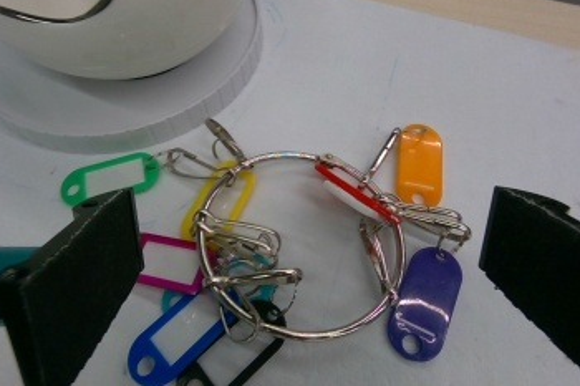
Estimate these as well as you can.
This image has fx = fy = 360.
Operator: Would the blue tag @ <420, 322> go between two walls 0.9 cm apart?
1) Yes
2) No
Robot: 2
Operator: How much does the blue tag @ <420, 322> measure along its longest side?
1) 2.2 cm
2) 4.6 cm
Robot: 2
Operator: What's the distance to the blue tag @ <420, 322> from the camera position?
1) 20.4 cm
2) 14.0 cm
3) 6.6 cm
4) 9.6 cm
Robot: 2
